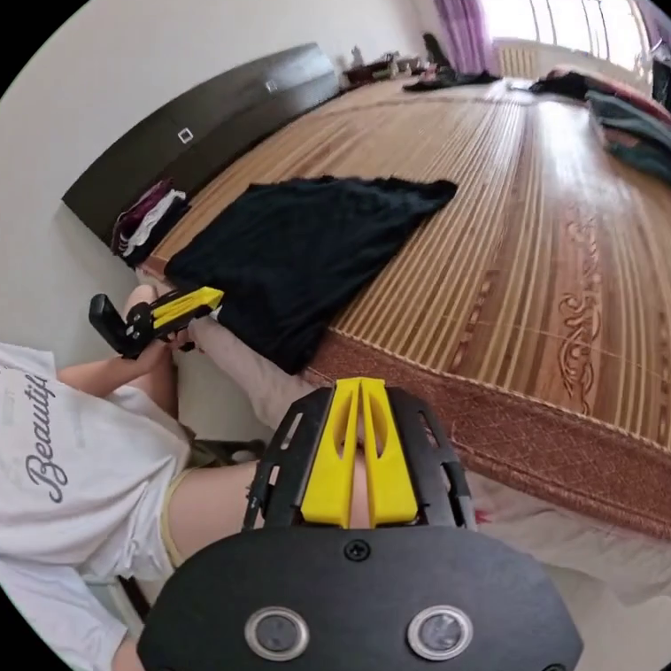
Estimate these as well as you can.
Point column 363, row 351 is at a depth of 17.8 inches.
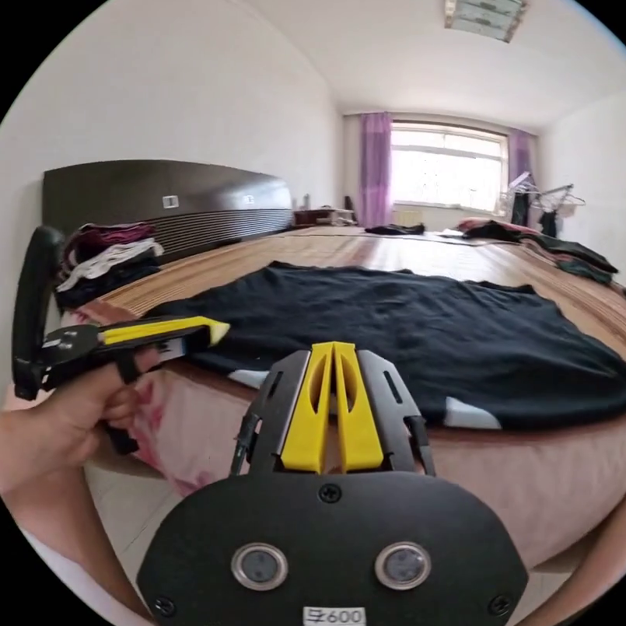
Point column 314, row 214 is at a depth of 144.0 inches.
